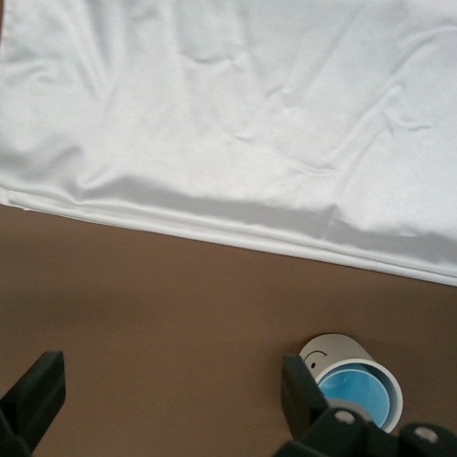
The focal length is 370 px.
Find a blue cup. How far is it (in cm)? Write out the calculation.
Location: (350, 382)
Endpoints: (328, 372), (389, 406)
Size in the image = √((389 − 328)² + (406 − 372)²) = 70 px
Actual size ≈ 7.0 cm
Distance = focal length × actual size / size in the image = 370 × 7.0 / 70 = 37.0 cm
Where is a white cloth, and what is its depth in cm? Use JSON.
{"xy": [324, 129], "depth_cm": 42.9}
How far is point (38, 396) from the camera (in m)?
0.127
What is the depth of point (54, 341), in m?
0.479
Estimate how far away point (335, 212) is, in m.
0.435
